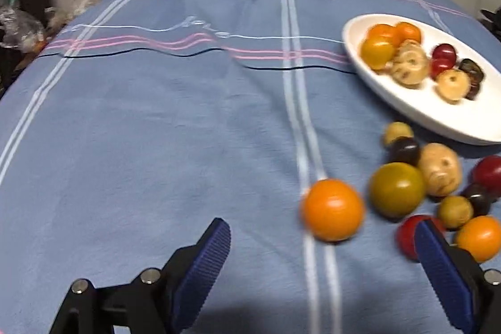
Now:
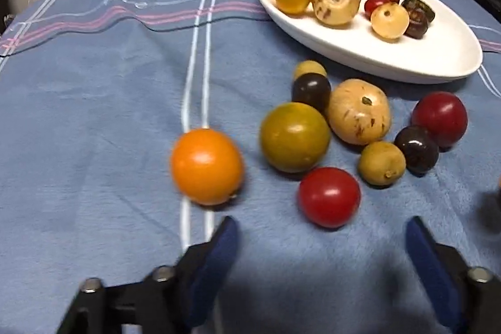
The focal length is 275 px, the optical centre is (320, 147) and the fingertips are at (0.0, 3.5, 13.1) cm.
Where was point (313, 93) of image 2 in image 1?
[409, 154]
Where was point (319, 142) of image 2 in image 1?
[419, 197]
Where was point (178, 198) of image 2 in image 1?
[301, 233]
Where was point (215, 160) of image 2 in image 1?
[345, 207]
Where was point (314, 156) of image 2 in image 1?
[413, 206]
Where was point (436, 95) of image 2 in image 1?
[492, 158]
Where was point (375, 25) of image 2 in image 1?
[441, 88]
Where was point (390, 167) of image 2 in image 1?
[462, 216]
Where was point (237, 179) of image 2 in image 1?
[359, 223]
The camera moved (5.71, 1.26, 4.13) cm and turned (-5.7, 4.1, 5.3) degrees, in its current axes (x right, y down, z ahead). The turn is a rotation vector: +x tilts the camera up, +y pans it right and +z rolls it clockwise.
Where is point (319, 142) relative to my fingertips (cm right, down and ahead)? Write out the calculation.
Same point in image 1: (419, 197)
Lens distortion: too large to triangulate
Depth by eye ≈ 14.1 cm
Right of the camera = (x - centre x) × depth / focal length = (319 - 320) × 14.1 / 275 = -0.1 cm
Down from the camera = (y - centre y) × depth / focal length = (142 - 147) × 14.1 / 275 = -0.3 cm
Offset = (right, down, depth) - fingertips = (-0.1, -0.3, 14.1) - (0.0, 3.5, 13.1) = (-0.1, -3.8, 1.0) cm
If I closed now, would that point be between the fingertips? no
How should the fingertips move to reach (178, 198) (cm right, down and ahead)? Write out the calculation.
Same point in image 1: (301, 233)
Lens distortion: too large to triangulate
Depth by eye ≈ 13.3 cm
Right of the camera ≈ -7.7 cm
Down from the camera ≈ 2.8 cm
Offset = (right, down, depth) - fingertips = (-7.7, 2.8, 13.3) - (0.0, 3.5, 13.1) = (-7.7, -0.7, 0.2) cm
If I closed now, would that point be between the fingertips? no
